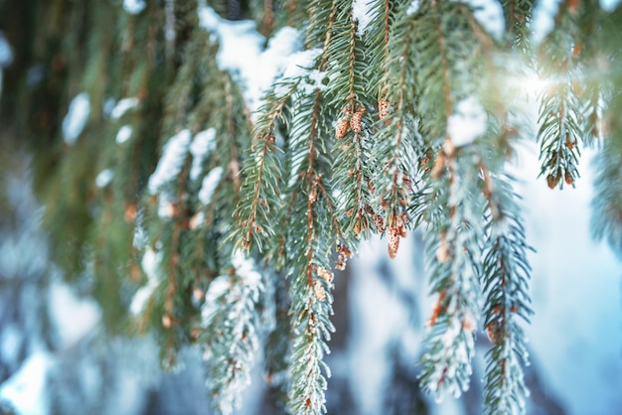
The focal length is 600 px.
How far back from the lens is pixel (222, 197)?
Looks like 49.5 cm.
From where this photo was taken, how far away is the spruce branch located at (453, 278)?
Estimated at 31.7 cm.
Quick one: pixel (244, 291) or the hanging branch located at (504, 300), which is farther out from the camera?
Pixel (244, 291) is the farther one.
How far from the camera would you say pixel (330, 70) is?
I'd estimate 40.0 cm.
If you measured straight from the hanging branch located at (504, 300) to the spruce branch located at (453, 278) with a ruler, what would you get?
Roughly 7.8 cm.
